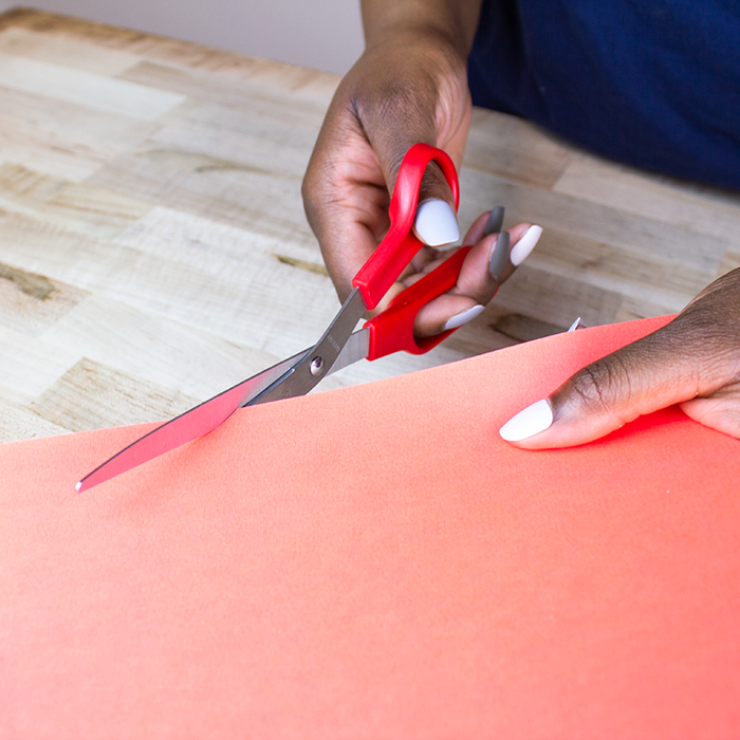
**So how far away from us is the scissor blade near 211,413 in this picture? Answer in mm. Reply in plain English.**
The scissor blade near 211,413 appears at a camera distance of 354 mm.

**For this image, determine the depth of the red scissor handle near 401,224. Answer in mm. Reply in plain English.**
The camera is separated from the red scissor handle near 401,224 by 408 mm.

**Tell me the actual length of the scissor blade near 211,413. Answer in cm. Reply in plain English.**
Measured end to end, the scissor blade near 211,413 is approximately 10.9 cm.

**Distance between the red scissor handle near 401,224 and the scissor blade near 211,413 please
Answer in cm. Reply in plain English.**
The red scissor handle near 401,224 and the scissor blade near 211,413 are 11.0 cm apart.

